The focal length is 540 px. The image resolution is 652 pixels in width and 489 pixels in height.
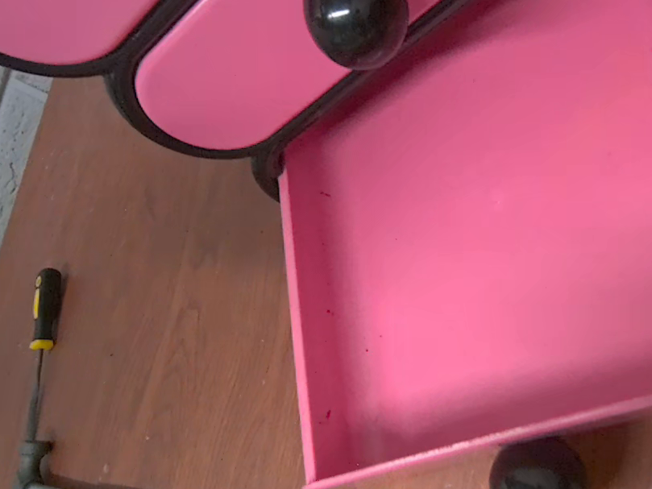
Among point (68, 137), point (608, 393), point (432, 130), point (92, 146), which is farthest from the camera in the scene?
point (68, 137)

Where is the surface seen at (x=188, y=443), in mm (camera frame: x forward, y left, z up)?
(326, 73, -105)

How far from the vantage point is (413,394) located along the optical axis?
0.211 meters

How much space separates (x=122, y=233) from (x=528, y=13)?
333mm

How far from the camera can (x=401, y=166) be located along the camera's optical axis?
24.0cm

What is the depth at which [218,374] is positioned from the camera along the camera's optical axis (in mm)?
324

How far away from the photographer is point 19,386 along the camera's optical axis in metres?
0.501

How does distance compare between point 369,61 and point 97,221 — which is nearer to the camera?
point 369,61

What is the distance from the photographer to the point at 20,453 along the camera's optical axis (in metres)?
0.437

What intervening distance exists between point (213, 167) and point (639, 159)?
278mm

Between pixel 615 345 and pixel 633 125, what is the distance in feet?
0.236

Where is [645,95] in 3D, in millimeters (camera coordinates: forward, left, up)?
(171, -110, 49)

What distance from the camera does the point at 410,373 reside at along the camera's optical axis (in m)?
0.214

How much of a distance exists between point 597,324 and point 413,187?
0.099 meters

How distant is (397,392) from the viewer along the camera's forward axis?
21.6 cm

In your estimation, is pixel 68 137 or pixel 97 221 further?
pixel 68 137

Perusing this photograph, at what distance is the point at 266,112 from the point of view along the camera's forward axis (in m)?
0.215

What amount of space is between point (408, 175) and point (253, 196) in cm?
13.0

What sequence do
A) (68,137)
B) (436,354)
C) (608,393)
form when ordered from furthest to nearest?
(68,137) > (436,354) > (608,393)

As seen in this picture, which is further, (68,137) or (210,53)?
(68,137)

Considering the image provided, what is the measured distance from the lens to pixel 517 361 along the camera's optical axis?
7.14 inches

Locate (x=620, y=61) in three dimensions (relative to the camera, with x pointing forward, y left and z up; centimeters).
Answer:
(18.0, -10.5, 6.2)

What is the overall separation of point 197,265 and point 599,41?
0.861 ft
